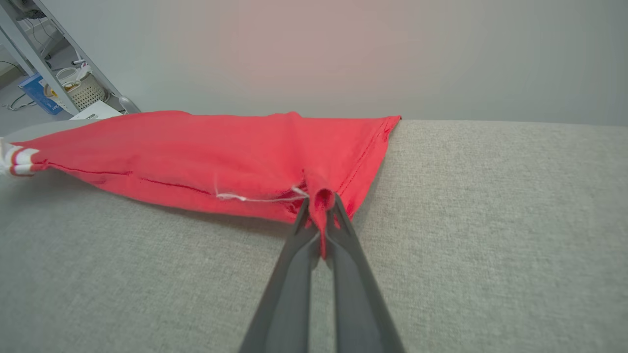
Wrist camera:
Need the farther of the point at column 580, row 237 and the point at column 161, row 106 from the camera. Tell me briefly. Probably the point at column 161, row 106.
Measure the point at column 418, row 161 to the point at column 161, row 106, straight line. Tell me briefly. Approximately 63.2 cm.
The point at column 151, row 16 to the point at column 118, row 63, how far? Tell me briefly. They're about 19.5 cm apart.
The point at column 151, row 16 or the point at column 118, row 63: which one is nearer the camera? Tell me briefly. I'd say the point at column 151, row 16.
